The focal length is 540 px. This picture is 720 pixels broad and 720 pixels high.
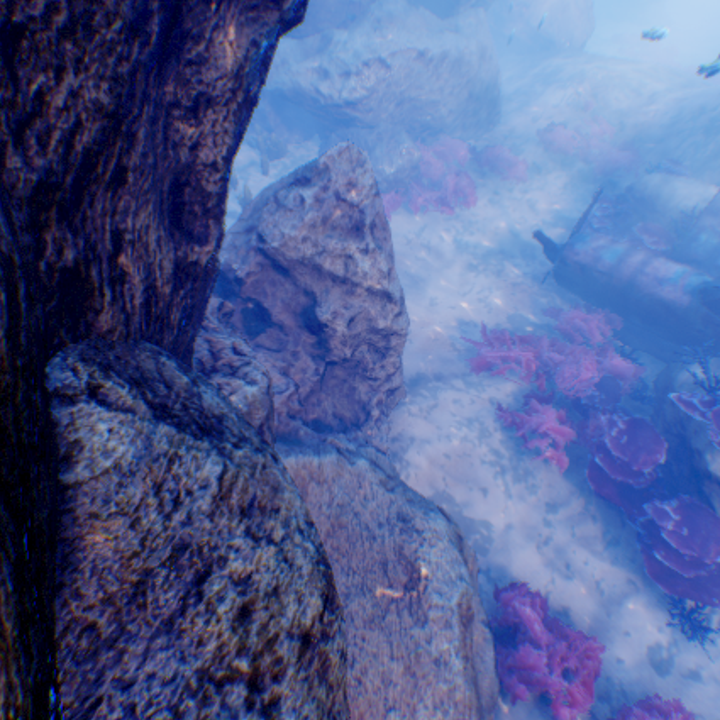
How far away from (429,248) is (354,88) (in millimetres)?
4486

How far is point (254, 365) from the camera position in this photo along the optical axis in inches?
204

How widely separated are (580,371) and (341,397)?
4.86 m

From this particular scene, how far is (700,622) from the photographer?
7.97m

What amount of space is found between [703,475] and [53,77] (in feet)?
30.4

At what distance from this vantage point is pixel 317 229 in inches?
272

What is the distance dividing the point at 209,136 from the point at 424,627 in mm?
4580

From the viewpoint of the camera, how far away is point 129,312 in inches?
123

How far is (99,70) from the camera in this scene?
8.37 ft

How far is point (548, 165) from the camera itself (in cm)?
1733

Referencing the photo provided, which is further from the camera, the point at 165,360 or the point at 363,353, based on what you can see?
the point at 363,353

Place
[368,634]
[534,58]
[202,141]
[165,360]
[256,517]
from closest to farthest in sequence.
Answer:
[256,517] → [165,360] → [202,141] → [368,634] → [534,58]

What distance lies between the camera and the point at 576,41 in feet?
76.8

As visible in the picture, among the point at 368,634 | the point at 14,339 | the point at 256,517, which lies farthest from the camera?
the point at 368,634

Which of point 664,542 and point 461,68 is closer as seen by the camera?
point 664,542

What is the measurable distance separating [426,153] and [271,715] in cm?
1527

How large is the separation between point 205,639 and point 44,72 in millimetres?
2492

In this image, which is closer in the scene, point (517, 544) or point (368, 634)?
point (368, 634)

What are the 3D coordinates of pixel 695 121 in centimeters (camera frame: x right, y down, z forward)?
(1005, -717, 1586)

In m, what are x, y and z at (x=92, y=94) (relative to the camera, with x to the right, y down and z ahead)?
(-1.25, -1.25, 2.53)

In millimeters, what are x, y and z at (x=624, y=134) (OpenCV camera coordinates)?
(8654, -7388, 17384)

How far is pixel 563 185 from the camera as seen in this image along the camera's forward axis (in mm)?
16681

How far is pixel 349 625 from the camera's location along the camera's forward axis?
5.08 metres
